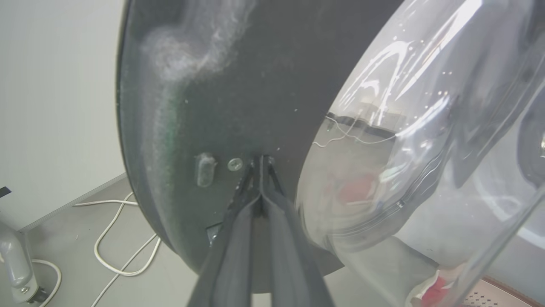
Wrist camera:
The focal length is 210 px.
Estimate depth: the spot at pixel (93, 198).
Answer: about 79.7 cm
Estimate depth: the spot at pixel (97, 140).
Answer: about 70.0 cm
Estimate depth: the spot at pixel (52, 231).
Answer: about 67.7 cm
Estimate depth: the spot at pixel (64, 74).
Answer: about 55.5 cm
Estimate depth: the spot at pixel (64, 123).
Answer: about 60.2 cm
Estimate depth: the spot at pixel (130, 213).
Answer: about 73.5 cm
